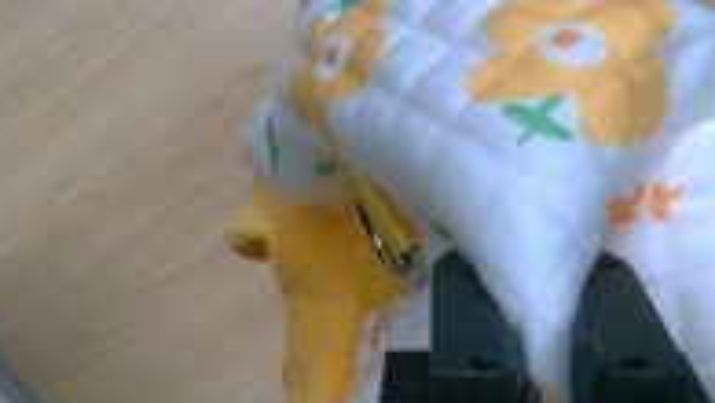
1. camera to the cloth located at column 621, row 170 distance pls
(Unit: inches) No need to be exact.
4
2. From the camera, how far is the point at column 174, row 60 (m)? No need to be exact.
0.43
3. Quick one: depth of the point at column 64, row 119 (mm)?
415
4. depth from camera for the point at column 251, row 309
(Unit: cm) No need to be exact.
35
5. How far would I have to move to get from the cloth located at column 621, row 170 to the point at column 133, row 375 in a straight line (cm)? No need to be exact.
29
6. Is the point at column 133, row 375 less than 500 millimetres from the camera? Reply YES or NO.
YES
